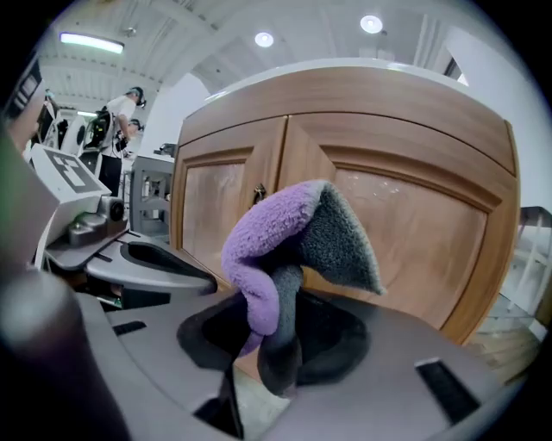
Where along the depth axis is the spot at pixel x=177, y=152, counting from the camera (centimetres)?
~24 cm.
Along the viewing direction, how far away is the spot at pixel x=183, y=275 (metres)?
~0.09 m.
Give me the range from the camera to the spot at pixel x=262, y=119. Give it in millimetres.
~131 mm.
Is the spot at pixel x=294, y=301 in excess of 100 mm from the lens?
No.
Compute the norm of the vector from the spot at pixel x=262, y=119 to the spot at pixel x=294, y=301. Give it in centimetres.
~19 cm.
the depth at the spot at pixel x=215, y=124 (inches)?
~7 in.
